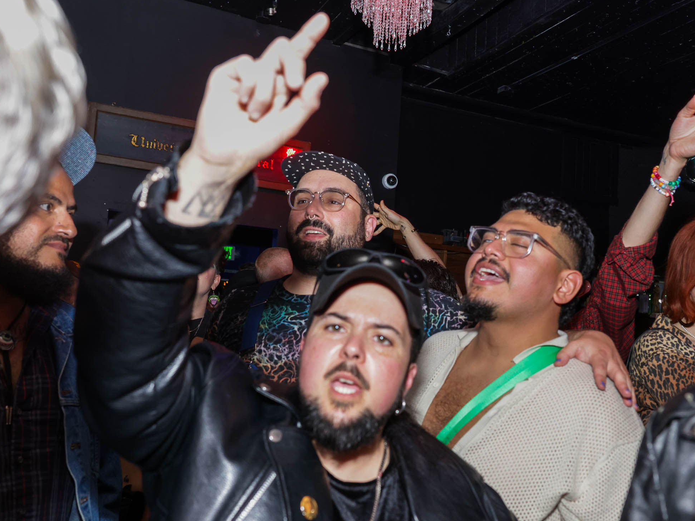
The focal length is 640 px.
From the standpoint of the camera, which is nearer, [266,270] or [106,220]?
[266,270]

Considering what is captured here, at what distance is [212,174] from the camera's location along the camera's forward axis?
1.23m

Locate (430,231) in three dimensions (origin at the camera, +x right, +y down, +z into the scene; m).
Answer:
(1.06, -0.37, 8.06)

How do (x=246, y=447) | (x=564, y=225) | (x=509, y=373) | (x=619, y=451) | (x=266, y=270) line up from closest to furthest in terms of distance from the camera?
(x=246, y=447) < (x=619, y=451) < (x=509, y=373) < (x=564, y=225) < (x=266, y=270)

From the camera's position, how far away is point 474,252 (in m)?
2.92

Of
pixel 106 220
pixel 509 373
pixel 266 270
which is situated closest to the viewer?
pixel 509 373

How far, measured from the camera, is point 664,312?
302cm

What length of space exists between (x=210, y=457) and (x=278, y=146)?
73 centimetres

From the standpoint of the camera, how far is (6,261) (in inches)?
84.7

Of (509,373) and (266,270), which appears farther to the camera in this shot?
(266,270)

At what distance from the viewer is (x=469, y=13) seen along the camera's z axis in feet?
19.1

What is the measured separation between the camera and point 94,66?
5.74 m

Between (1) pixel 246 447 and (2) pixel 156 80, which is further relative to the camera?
(2) pixel 156 80

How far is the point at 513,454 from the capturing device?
205 centimetres

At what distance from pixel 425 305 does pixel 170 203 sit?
1.82 metres

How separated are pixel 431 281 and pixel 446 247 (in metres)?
3.56

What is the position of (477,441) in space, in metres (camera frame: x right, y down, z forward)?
(0.45, 0.63, 2.16)

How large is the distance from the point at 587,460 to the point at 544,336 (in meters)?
0.70

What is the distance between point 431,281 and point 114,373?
2.89 m

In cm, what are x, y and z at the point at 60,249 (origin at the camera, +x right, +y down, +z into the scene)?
(-98, -4, 230)

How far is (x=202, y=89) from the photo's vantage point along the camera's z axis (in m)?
6.07

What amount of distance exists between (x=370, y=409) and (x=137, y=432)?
1.92 ft

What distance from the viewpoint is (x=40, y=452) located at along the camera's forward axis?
2.14 metres
